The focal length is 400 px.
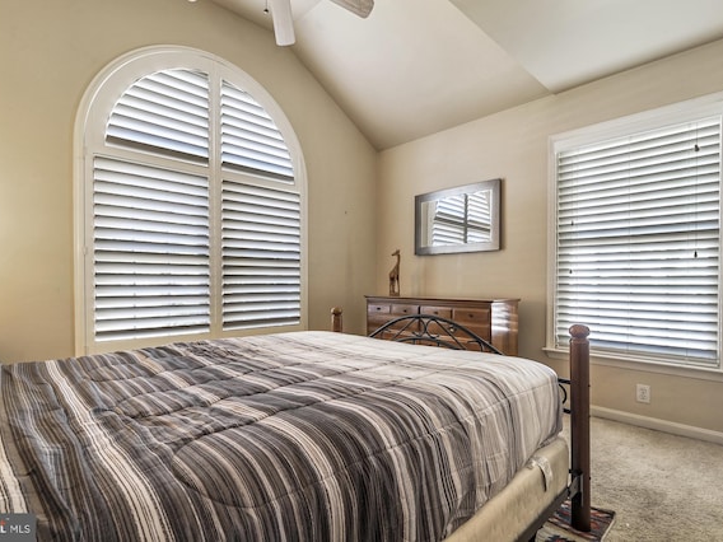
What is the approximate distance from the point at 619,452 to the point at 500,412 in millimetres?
1826

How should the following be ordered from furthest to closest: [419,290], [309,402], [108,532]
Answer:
1. [419,290]
2. [309,402]
3. [108,532]

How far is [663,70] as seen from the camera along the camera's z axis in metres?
2.79

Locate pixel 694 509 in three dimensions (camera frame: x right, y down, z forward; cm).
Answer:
(151, 108, 185)

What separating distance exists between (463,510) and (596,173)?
9.53ft

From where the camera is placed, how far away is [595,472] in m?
2.21

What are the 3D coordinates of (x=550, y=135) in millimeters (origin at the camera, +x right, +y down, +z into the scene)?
(1530, -1099, 3297)

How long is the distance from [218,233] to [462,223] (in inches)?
86.6

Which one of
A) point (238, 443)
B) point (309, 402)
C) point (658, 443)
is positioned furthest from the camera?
point (658, 443)

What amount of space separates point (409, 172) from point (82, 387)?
3680 millimetres

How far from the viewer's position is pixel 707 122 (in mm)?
2644

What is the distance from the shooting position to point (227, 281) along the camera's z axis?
335cm

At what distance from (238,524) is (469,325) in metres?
2.73

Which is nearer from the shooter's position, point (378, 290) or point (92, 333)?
point (92, 333)

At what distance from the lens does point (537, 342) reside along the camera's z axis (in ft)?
11.0

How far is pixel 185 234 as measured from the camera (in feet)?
10.2

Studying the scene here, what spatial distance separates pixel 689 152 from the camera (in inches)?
107

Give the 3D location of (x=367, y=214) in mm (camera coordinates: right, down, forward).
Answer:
(62, -636, 4533)

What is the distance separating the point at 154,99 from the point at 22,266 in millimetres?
1460

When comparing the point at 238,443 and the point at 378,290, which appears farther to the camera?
the point at 378,290

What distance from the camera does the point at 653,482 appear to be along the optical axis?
6.87ft

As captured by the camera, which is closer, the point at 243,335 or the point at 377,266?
the point at 243,335

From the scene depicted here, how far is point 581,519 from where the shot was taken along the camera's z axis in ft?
5.43
